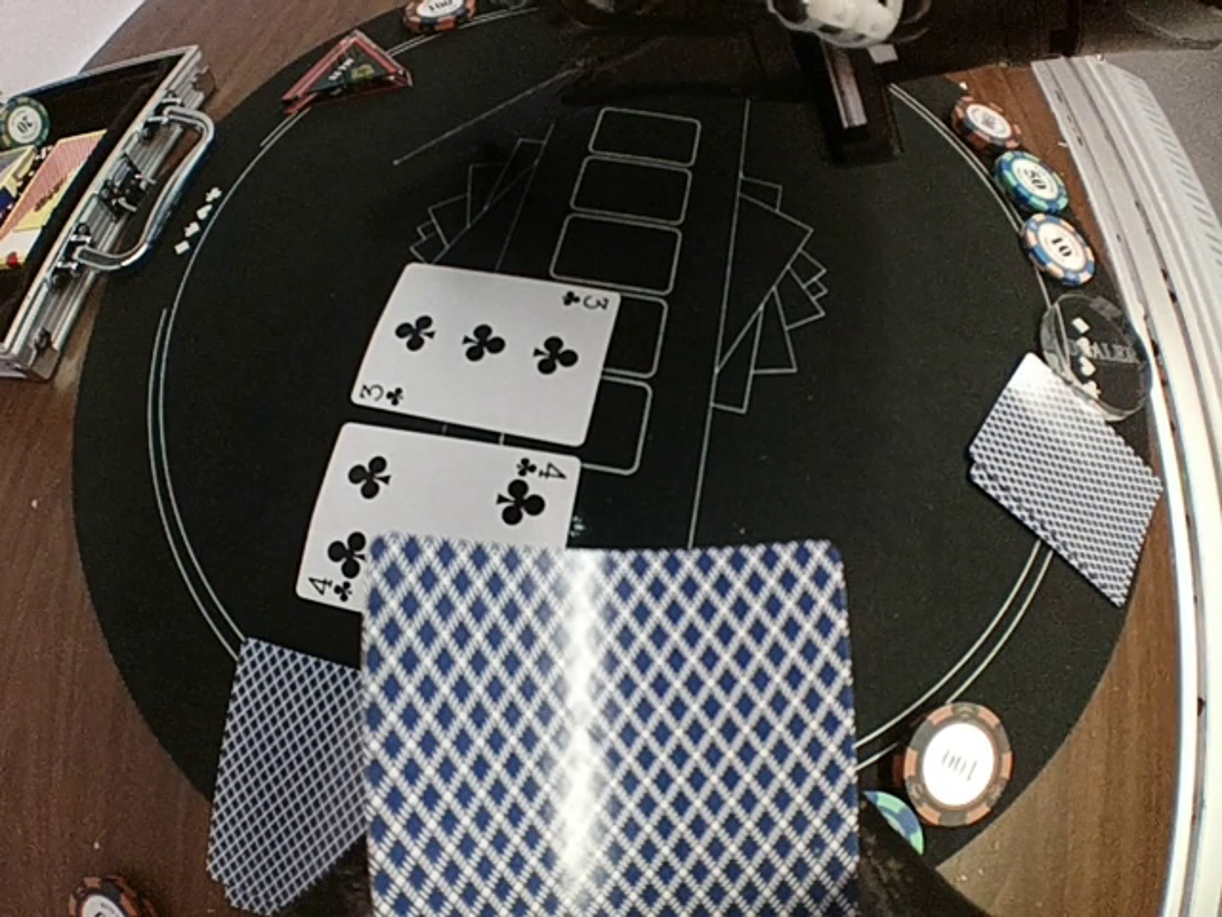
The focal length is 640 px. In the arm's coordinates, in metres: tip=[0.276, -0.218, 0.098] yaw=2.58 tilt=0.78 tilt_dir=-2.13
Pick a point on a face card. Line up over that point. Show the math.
Face card: pixel (489, 352)
Where the gripper would land: (634, 811)
Error right in the image ≈ -0.050 m
Error up in the image ≈ 0.133 m
Image right, in the arm's axes = (cos(yaw), sin(yaw)) = (cos(2.58), sin(2.58)) = (-0.846, 0.533)
Image up, in the arm's axes = (-sin(yaw), cos(yaw)) = (-0.533, -0.846)
Move = error right · image right + error up · image up = -0.050 · (-0.846, 0.533) + 0.133 · (-0.533, -0.846) = (-0.029, -0.139) m
New position = tip + move = (0.276, -0.218) + (-0.029, -0.139) = (0.247, -0.357) m
Length of the move = √((-0.029)² + (-0.139)²) = 0.142 m
Lined up already (within 0.02 m)? 0.142 ≥ 0.02, so no
